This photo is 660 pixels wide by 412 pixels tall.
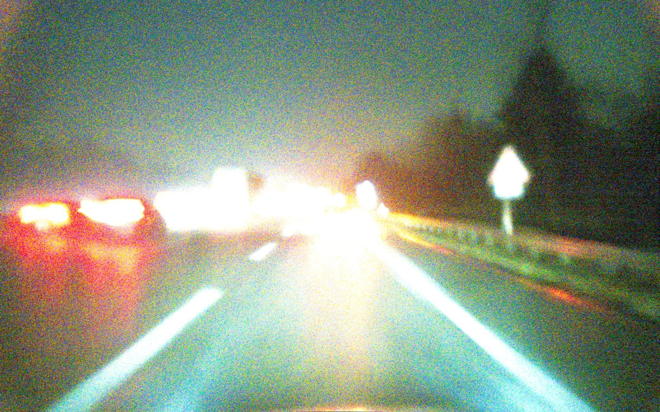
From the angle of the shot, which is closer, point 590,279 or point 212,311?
point 212,311

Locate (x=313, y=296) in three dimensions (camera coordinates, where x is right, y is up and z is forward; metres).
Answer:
(-0.35, -1.46, 9.10)

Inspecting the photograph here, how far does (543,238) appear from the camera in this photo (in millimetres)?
17536

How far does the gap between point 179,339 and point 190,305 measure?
1874 mm

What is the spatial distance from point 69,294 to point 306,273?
16.4 ft

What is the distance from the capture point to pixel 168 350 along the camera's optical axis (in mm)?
5800

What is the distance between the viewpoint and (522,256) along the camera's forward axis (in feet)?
46.7

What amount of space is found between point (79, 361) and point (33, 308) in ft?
10.7

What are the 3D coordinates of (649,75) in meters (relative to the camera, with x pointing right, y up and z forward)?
(10.58, 4.08, 18.66)

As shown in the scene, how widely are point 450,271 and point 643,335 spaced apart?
616 centimetres

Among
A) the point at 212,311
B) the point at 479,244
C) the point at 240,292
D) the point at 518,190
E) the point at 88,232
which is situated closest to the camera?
the point at 212,311

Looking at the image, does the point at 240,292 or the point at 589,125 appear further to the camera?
the point at 589,125

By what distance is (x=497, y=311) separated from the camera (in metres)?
7.95

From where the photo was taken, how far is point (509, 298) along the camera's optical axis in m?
9.31

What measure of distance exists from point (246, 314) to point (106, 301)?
2.48 metres

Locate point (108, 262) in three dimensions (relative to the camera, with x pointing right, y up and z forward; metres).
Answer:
(-5.66, -1.44, 13.87)

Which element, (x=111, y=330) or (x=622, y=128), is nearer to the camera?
(x=111, y=330)

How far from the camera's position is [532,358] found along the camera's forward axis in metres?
5.62

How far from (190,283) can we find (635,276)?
28.7ft

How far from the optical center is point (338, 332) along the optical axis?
668 centimetres

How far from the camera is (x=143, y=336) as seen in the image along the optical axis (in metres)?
6.31

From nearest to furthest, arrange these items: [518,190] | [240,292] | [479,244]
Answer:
[240,292]
[518,190]
[479,244]

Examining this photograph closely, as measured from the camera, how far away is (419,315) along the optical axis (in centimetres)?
769
